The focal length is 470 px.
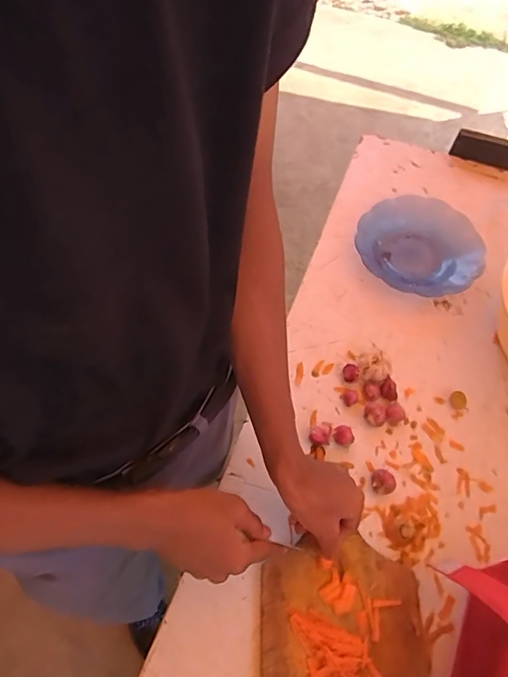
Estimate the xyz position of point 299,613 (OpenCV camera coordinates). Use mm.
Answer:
(45, 281, 481)

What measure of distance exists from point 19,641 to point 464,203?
134.6 centimetres

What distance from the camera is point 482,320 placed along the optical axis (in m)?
0.692

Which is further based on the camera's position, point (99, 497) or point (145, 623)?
point (145, 623)

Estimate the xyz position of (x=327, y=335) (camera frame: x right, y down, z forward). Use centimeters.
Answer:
(10.2, -0.4, 66.4)

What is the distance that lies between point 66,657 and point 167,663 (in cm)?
80.1

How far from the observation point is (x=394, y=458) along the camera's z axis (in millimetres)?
584

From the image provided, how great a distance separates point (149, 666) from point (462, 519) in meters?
0.378

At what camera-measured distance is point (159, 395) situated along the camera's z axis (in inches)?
12.37

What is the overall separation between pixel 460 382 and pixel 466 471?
117 mm

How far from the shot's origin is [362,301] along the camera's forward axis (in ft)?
2.294

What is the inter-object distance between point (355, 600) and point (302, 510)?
0.460 feet

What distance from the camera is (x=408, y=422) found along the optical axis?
60.6 cm

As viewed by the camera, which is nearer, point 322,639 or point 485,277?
point 322,639

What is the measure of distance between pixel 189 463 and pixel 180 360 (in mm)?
208

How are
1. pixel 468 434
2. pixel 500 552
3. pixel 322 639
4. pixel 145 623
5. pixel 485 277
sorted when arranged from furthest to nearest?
pixel 145 623 → pixel 485 277 → pixel 468 434 → pixel 500 552 → pixel 322 639

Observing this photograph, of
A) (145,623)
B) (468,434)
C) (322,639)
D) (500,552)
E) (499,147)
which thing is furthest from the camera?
(145,623)

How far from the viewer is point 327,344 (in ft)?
2.153

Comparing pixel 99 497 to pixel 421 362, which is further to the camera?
pixel 421 362

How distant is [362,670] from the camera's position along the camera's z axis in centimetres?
46.2

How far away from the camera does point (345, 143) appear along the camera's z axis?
2.052m

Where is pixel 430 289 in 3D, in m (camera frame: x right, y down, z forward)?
(0.247, -0.069, 0.675)

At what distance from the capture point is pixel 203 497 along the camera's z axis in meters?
0.398
